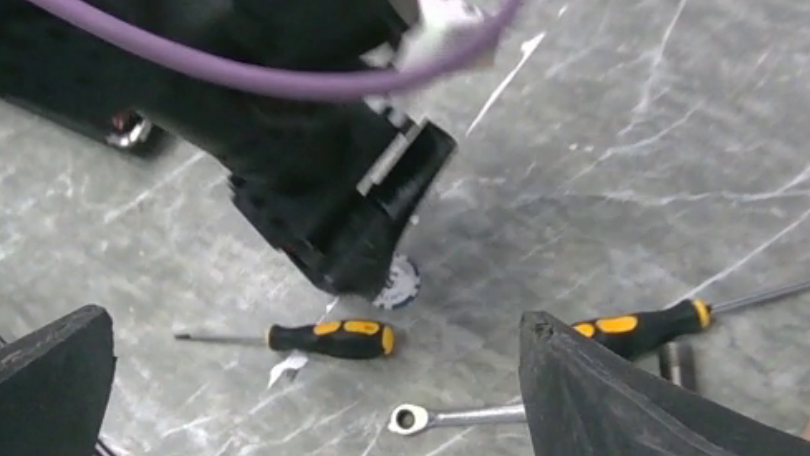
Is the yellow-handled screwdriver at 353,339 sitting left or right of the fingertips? right
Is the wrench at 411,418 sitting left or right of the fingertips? right
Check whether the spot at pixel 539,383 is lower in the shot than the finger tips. yes
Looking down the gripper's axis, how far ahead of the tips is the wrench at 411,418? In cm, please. 12.1 centimetres
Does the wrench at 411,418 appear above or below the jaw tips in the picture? below
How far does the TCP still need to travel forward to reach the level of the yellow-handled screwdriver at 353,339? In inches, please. 6.4 inches
